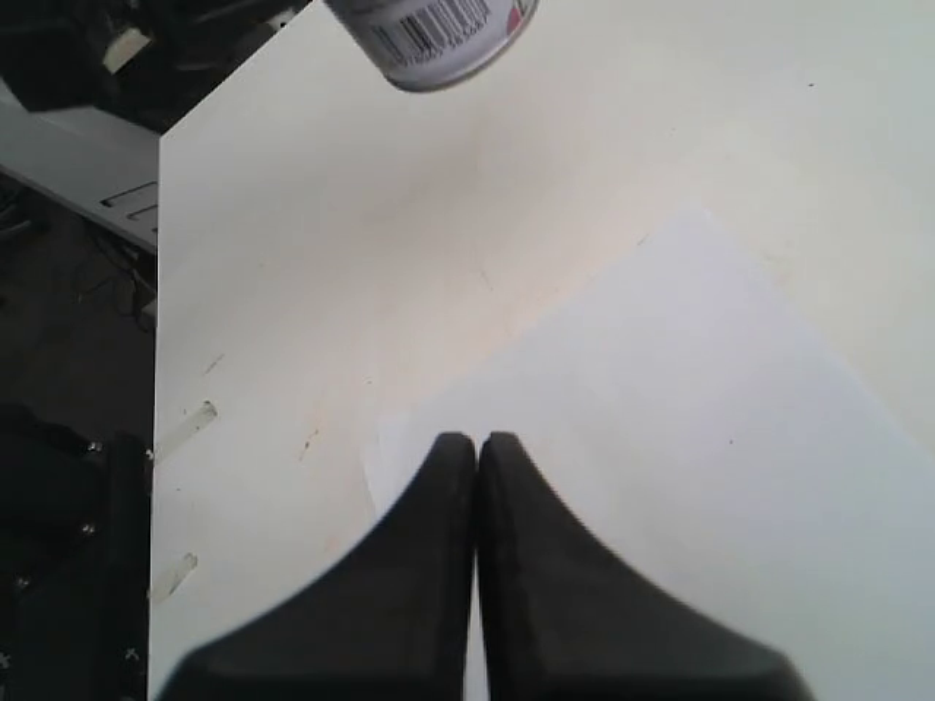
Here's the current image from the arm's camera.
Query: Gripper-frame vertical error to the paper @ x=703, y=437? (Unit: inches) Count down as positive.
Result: 3.0
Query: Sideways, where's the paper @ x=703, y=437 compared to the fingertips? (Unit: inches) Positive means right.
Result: 3.9
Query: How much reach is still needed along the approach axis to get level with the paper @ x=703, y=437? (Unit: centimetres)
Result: 16.3
